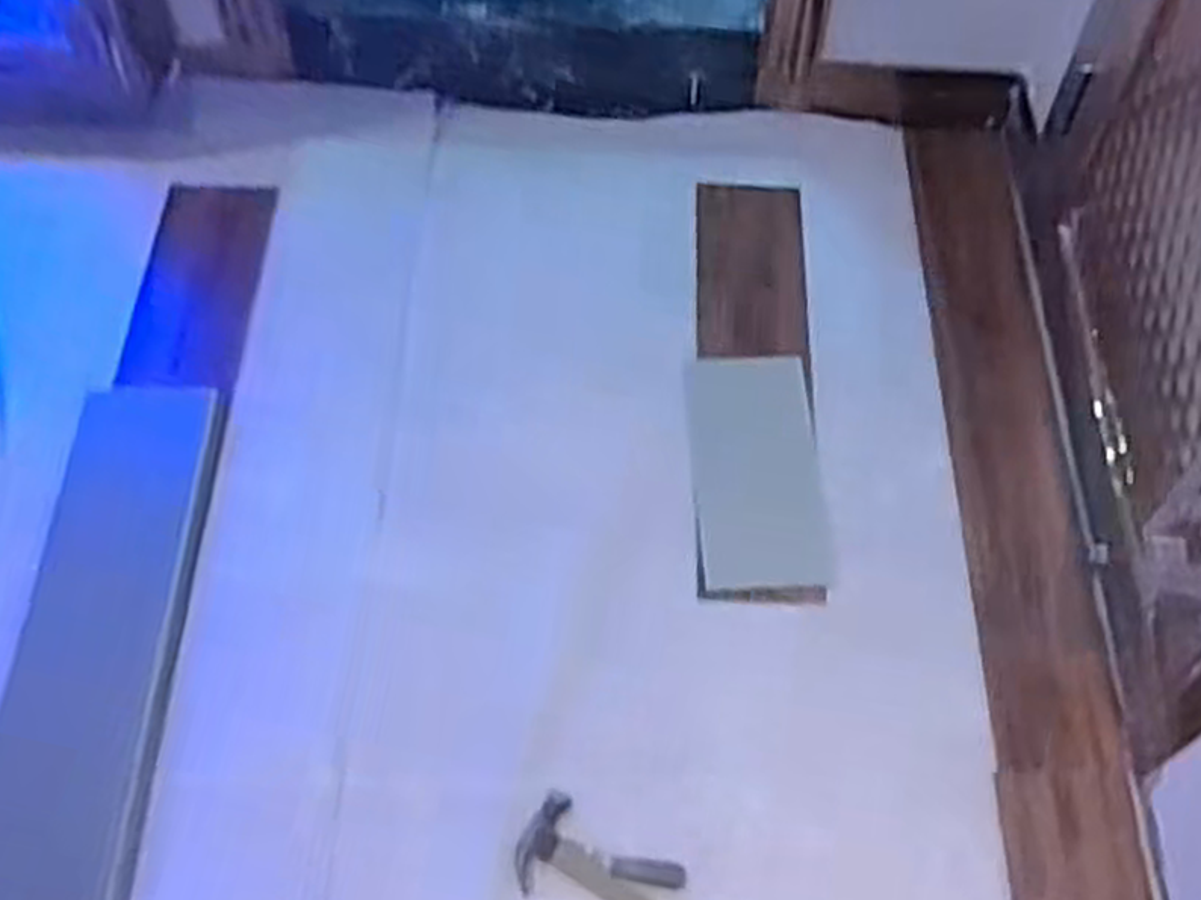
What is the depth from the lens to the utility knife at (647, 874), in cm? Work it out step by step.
Opposite edges: (608, 864), (686, 878)
Actual size parallel to the image plane ≈ 9.8 cm
Apparent size = √((686 - 608)² + (878 - 864)²) = 79 px
Focal length ≈ 1200 px
Depth = focal length × actual size / apparent size = 1200 × 9.8 / 79 = 148.9 cm
